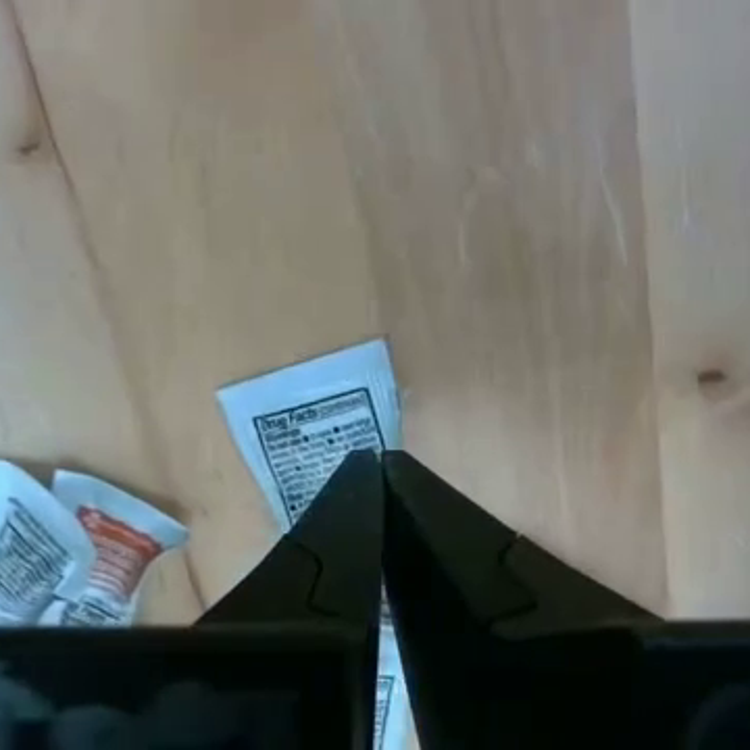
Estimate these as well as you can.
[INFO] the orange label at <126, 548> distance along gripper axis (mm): 19
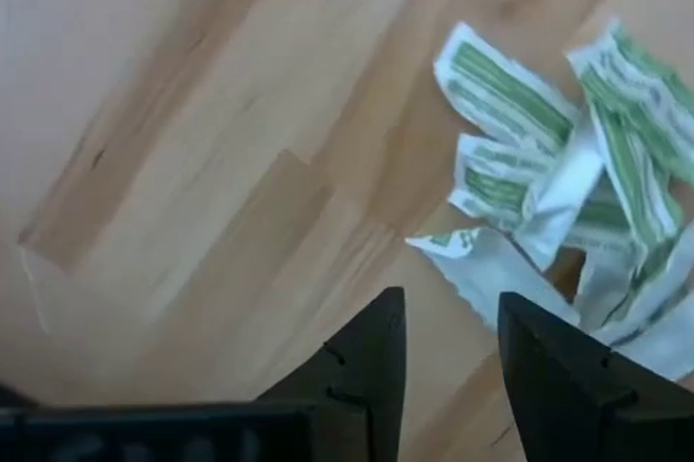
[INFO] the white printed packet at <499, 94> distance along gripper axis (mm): 32
